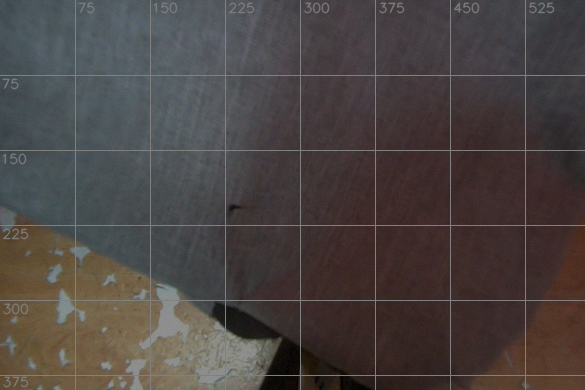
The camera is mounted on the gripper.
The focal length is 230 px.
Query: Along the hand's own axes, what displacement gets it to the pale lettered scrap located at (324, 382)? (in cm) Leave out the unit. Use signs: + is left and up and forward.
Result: 0.0, -1.5, -0.7
